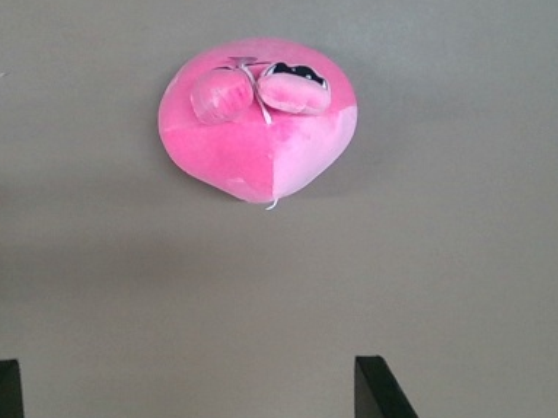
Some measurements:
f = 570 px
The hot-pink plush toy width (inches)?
6.5 inches
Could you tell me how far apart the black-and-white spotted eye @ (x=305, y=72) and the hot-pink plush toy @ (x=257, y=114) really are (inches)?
2.0 inches
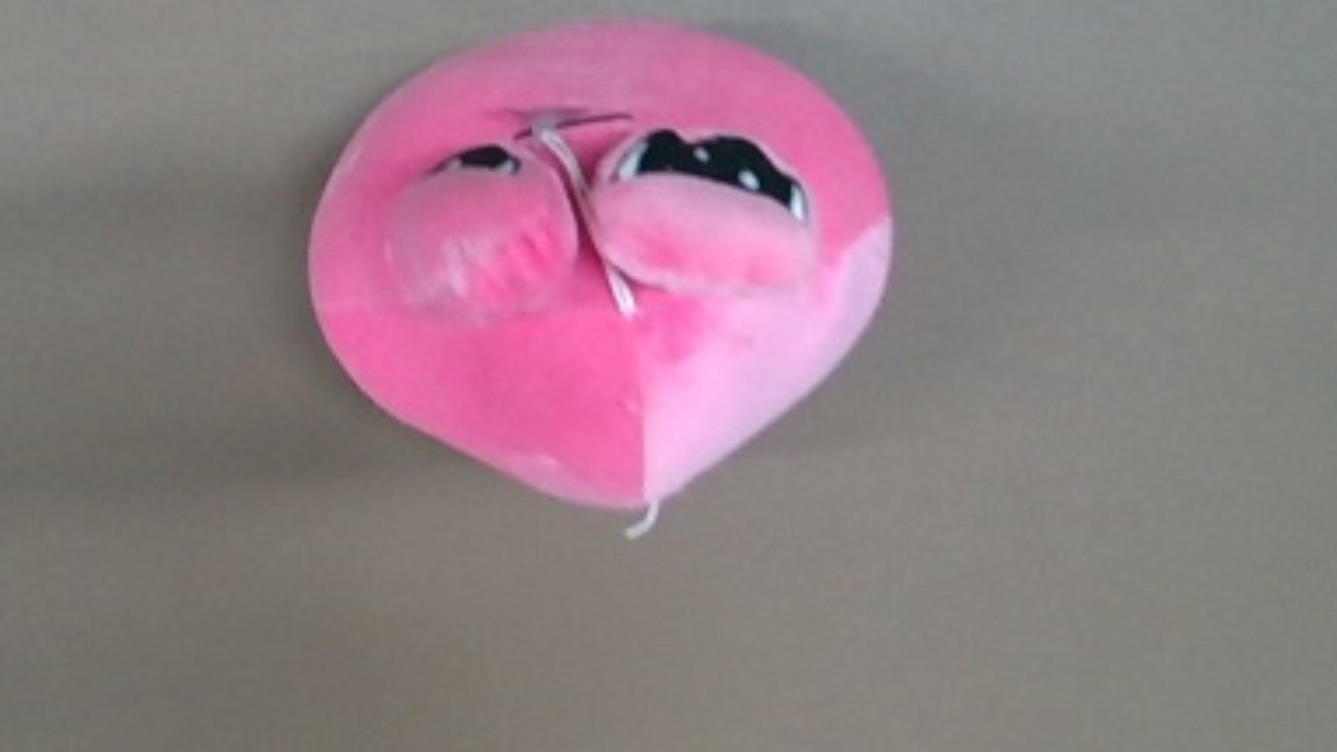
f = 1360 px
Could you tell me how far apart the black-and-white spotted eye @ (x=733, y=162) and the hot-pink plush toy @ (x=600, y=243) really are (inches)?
1.6 inches
